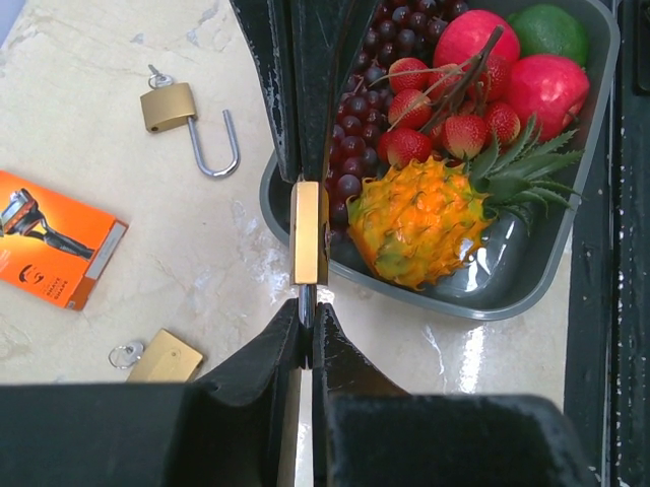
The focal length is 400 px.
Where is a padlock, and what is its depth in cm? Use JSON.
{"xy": [168, 106], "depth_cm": 43.6}
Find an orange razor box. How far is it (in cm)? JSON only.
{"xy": [59, 240], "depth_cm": 39.0}
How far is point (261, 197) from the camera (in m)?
0.343
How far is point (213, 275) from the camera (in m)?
0.391
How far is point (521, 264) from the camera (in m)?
0.349
